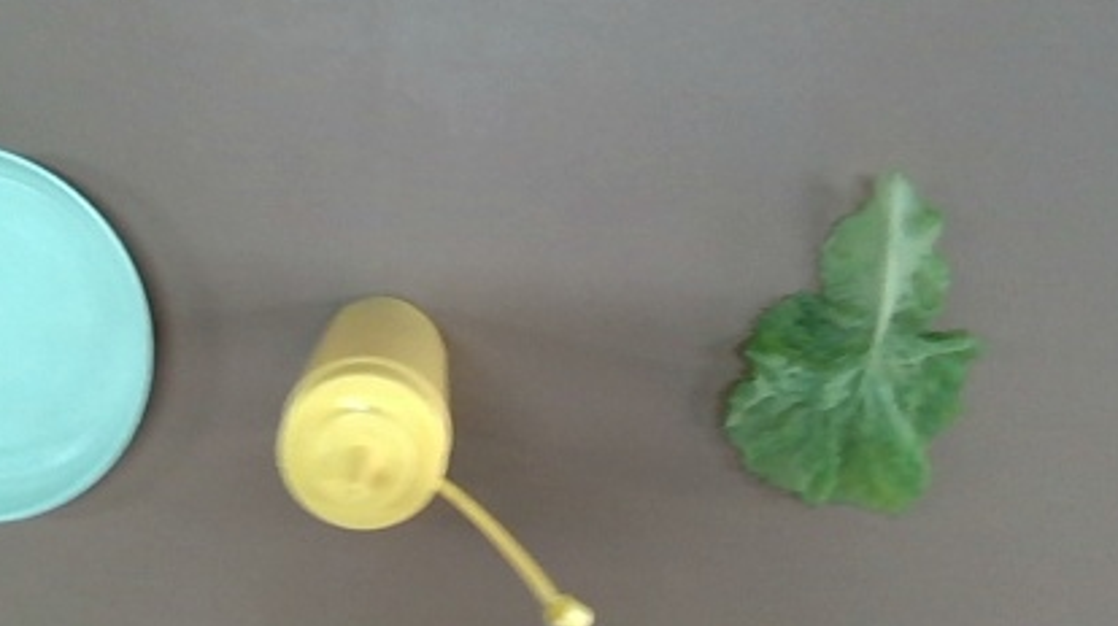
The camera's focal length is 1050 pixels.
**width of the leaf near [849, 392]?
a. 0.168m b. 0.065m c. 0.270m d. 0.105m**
d. 0.105m

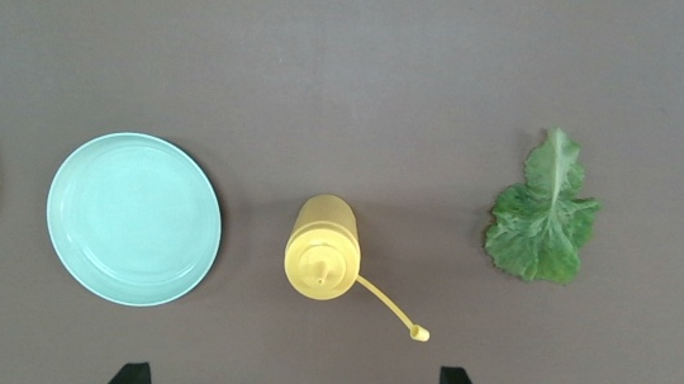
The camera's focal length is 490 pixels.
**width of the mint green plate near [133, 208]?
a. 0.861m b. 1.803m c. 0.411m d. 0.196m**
d. 0.196m

